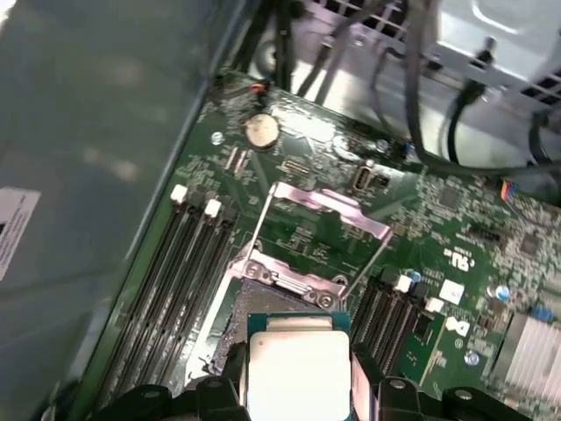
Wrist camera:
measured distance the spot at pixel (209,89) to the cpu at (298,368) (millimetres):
162
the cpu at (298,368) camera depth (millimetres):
146
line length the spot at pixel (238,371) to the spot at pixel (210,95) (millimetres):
159
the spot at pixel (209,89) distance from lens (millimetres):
210
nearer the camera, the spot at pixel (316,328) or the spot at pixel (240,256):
spot at pixel (316,328)
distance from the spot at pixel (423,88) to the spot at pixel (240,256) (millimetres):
164
